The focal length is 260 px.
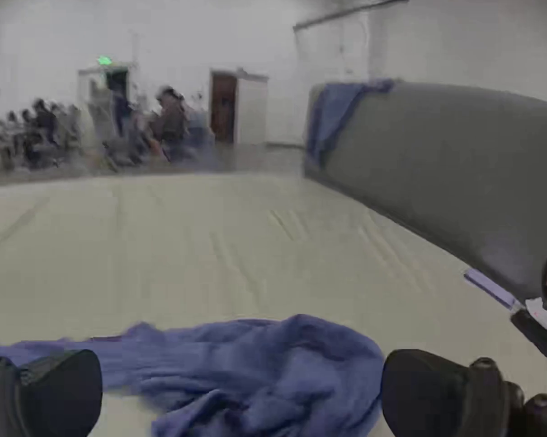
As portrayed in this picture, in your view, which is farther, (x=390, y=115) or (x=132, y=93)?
(x=132, y=93)

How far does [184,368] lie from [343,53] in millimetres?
9245

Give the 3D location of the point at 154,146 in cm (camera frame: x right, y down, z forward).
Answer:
(-191.9, -119.8, 380.3)

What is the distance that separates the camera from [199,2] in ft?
16.817

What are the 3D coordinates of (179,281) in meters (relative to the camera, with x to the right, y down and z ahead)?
(-0.171, 0.117, 0.440)

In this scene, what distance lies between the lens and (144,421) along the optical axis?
195mm

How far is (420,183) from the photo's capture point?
77.5cm

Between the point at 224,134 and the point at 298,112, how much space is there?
2.464 m

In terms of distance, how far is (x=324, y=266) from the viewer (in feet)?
1.853

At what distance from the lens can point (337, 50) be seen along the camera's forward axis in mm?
7316

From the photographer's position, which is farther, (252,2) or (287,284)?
(252,2)

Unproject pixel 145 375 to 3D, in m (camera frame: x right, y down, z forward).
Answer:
(-0.142, 0.182, 0.233)

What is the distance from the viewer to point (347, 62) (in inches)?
281.04

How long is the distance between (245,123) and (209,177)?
6464mm

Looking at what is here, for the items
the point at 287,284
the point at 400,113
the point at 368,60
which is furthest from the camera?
the point at 368,60

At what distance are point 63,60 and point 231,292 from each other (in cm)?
762.0

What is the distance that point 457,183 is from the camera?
64.7 centimetres

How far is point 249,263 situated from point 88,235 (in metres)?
0.415

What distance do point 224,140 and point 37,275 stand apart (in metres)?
7.147

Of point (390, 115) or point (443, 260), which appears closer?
point (443, 260)

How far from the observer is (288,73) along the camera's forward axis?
702.4 cm

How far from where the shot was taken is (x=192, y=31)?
5.434 metres

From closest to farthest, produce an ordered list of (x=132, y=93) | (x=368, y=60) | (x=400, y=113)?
(x=400, y=113), (x=132, y=93), (x=368, y=60)
